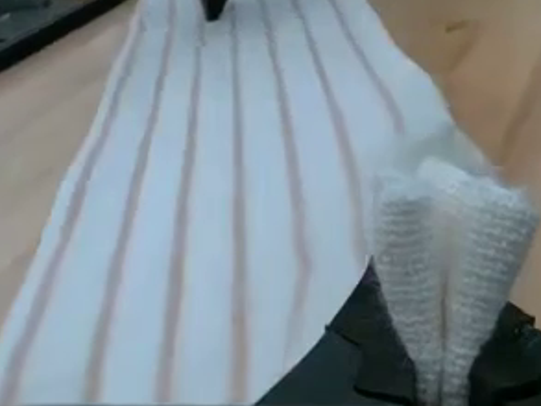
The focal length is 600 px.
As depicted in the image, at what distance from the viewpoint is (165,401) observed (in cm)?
23.2

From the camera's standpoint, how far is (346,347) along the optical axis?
0.069m

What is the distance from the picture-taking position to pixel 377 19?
490 millimetres

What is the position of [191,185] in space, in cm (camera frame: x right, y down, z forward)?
(-4.5, -1.0, 35.4)

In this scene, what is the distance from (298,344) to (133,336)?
0.076 m

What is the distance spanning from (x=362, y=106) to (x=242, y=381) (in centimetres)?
21.0

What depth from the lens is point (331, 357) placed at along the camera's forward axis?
0.067m

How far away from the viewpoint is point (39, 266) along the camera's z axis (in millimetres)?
332

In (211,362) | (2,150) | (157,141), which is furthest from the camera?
(2,150)

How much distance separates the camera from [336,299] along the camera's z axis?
247 mm

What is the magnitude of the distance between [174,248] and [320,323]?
101 mm

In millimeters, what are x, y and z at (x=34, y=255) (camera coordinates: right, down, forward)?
(-126, 28, 343)

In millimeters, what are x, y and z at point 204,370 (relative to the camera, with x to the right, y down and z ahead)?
(-25, 64, 239)

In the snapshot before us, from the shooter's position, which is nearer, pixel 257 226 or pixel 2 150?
pixel 257 226

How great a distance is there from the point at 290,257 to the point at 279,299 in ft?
0.086

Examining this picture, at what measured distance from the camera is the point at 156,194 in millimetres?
358

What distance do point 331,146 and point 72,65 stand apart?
356 mm

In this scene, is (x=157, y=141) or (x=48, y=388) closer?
(x=48, y=388)

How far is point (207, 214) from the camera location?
0.326 meters

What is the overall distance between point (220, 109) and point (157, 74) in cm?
11.3

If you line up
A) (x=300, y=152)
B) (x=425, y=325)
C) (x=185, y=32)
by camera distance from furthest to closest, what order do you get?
(x=185, y=32)
(x=300, y=152)
(x=425, y=325)

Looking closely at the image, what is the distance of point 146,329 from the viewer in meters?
0.268

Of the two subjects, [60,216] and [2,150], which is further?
[2,150]
